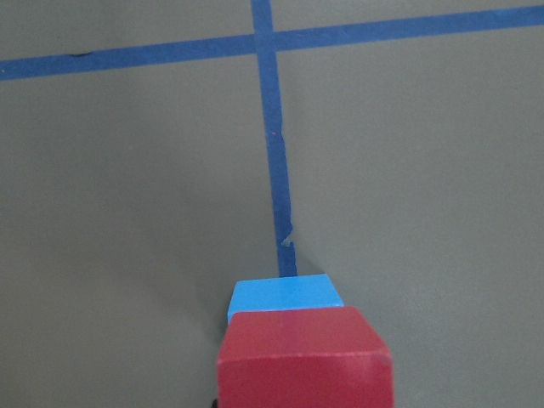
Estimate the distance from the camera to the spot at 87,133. 20.7 centimeters
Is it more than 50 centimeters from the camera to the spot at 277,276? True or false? False
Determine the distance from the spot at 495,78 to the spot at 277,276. 15.7 centimeters
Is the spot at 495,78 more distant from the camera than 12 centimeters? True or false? True
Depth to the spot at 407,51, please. 20.6 centimeters
